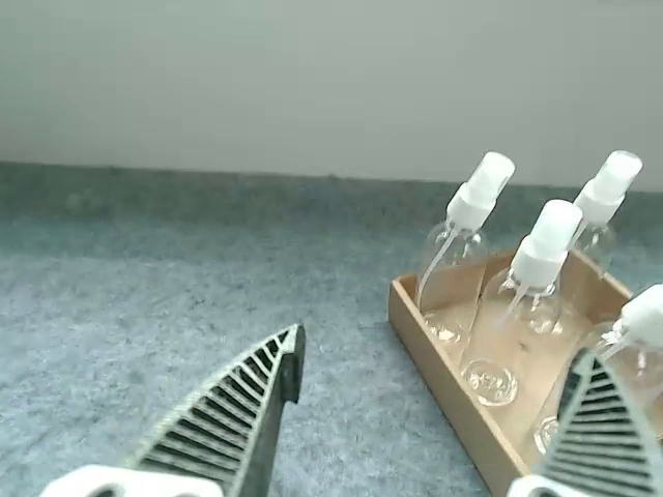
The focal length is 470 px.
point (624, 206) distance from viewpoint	0.50 m.
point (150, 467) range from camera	0.08 m.
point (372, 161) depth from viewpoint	0.52 m.
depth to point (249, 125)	0.50 m.
